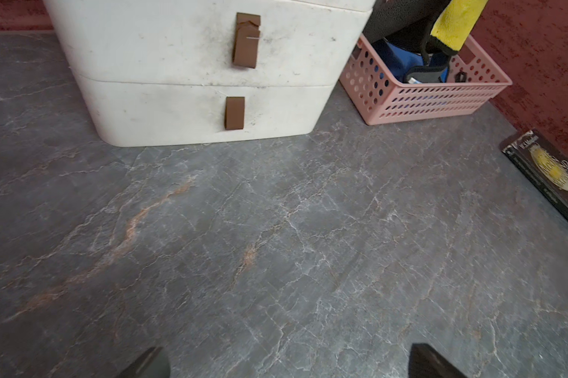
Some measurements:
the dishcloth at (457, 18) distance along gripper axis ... 34.7 cm
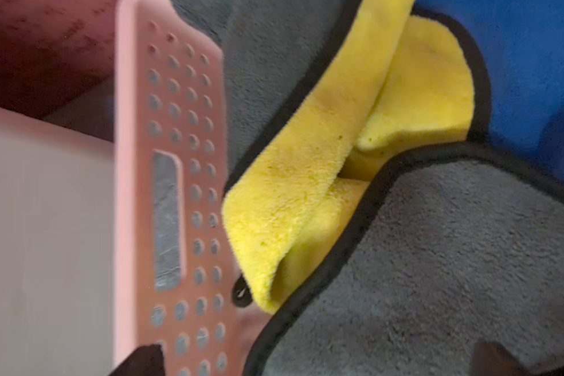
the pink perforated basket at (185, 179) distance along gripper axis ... 13.8 cm
